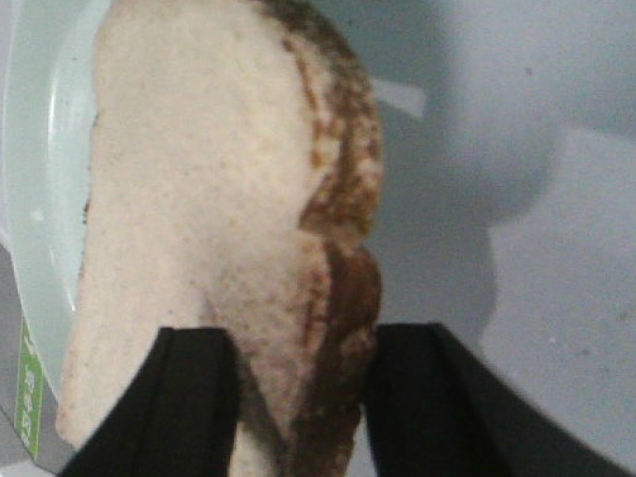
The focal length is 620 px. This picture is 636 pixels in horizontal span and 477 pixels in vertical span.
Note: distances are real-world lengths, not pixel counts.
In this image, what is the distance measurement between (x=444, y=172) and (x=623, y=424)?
0.057 m

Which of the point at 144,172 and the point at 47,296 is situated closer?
the point at 144,172

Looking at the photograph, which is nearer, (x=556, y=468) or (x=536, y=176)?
(x=556, y=468)

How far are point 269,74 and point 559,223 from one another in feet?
0.197

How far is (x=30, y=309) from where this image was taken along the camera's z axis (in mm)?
261

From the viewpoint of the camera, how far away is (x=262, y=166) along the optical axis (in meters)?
0.108

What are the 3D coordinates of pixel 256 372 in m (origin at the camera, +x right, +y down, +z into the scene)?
(-0.011, 0.024, 0.113)

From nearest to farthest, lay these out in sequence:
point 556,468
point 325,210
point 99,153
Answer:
point 556,468 < point 325,210 < point 99,153

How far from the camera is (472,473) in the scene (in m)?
0.083

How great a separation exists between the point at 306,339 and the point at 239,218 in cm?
2.6

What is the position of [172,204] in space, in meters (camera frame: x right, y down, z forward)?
(-0.031, -0.007, 0.133)

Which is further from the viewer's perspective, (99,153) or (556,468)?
(99,153)

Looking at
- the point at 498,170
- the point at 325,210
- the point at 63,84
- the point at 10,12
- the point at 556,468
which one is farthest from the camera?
the point at 10,12

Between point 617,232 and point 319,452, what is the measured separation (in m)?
0.065

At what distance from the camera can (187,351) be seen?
11.1 cm

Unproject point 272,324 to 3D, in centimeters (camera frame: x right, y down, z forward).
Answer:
(-0.8, 1.5, 10.9)

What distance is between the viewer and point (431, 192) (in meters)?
0.136

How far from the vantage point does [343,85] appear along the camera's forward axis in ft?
0.330

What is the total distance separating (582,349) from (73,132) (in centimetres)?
21.2

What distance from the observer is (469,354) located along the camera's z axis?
0.103 metres

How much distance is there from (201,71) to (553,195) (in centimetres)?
7.1

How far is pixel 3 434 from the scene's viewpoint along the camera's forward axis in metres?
0.443

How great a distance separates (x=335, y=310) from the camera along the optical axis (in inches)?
4.02
